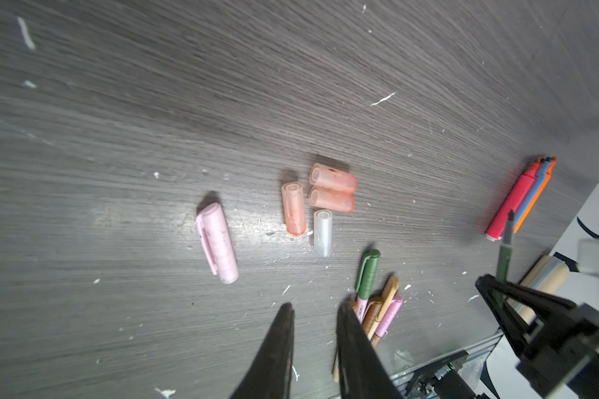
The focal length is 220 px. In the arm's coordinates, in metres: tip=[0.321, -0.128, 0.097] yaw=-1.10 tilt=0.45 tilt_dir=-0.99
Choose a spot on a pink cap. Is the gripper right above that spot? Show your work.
Pink cap: pixel (209, 220)
Going straight down, the gripper lands at: (261, 217)
Offset right in the picture: about -0.034 m
Offset up in the picture: about 0.013 m
Picture right, in the arm's axes = (cos(yaw), sin(yaw)) = (cos(-1.10), sin(-1.10)) = (0.454, -0.891)
Picture up, in the arm's axes = (-sin(yaw), cos(yaw)) = (0.891, 0.454)
Move = offset right * picture right + offset up * picture up = -0.034 * (0.454, -0.891) + 0.013 * (0.891, 0.454) = (-0.004, 0.036) m
New position = tip + move = (0.321, -0.128) + (-0.004, 0.036) = (0.317, -0.092) m
Distance to move = sqrt((-0.004)^2 + 0.036^2) = 0.036 m
Lined up (within 0.02 m)? 0.036 >= 0.02, so no
